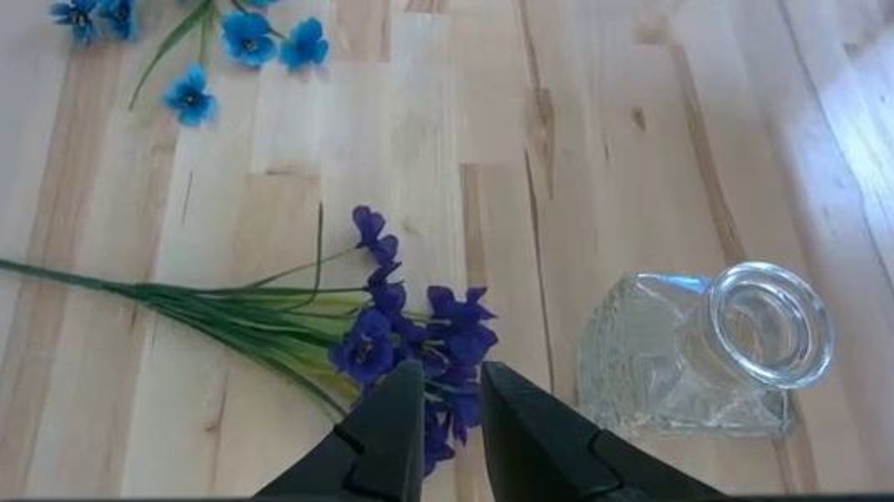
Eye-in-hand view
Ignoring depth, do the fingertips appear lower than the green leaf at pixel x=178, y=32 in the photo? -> Yes.
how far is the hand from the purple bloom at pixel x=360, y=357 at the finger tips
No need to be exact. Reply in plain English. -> Estimated at 139 mm.
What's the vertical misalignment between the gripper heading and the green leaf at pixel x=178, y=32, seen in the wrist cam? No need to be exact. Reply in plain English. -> Moving 95 mm up aligns it.
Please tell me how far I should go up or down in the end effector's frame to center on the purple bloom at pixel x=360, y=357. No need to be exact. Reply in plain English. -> Shift 55 mm down.
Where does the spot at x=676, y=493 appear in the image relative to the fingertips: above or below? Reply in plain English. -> The spot at x=676, y=493 appears below the fingertips in the image.
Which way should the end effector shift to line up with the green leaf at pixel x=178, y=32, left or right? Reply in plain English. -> Left.
